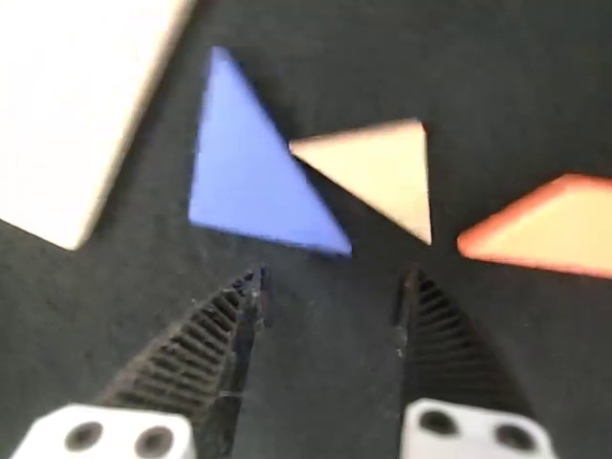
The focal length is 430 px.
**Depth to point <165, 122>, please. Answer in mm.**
Roughly 118 mm

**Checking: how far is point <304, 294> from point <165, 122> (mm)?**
Roughly 66 mm

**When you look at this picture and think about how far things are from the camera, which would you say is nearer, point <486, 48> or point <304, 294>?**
Point <486, 48>

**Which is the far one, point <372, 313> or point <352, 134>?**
Point <372, 313>

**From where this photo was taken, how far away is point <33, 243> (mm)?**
Roughly 133 mm

